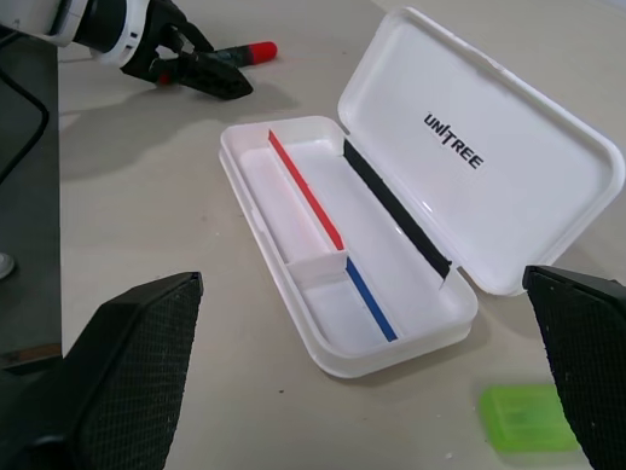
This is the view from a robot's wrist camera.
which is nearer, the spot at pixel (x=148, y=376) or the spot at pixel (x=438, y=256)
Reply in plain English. That's the spot at pixel (x=148, y=376).
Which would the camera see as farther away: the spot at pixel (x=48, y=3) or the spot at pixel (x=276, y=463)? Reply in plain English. That's the spot at pixel (x=48, y=3).
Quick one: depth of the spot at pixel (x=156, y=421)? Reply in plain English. Estimated at 7.5 cm.
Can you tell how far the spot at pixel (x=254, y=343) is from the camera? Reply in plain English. I'd say 23.1 cm.
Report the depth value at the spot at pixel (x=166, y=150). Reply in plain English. Roughly 35.9 cm from the viewpoint.
